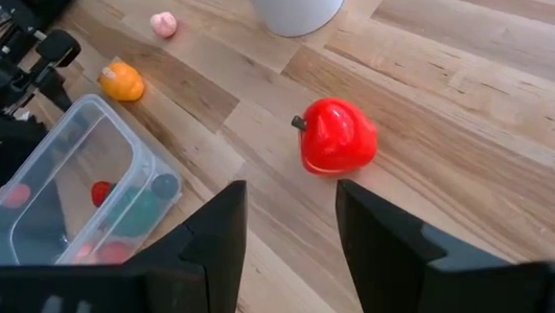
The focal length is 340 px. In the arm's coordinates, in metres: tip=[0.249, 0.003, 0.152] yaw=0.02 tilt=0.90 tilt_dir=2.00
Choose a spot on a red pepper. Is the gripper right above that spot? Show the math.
Red pepper: pixel (338, 135)
Going straight down, the gripper lands at: (380, 251)
Error right in the picture ≈ -0.011 m
Error up in the picture ≈ 0.072 m
Picture right, in the arm's axes = (cos(yaw), sin(yaw)) = (cos(0.02), sin(0.02)) = (1.000, 0.020)
Picture up, in the arm's axes = (-sin(yaw), cos(yaw)) = (-0.020, 1.000)
Move = error right × picture right + error up × picture up = -0.011 × (1.000, 0.020) + 0.072 × (-0.020, 1.000) = (-0.012, 0.072) m
Goal = tip + move = (0.249, 0.003) + (-0.012, 0.072) = (0.237, 0.075) m
Distance to move = √((-0.012)² + 0.072²) = 0.073 m
Lined up (within 0.02 m)? 0.073 ≥ 0.02, so no
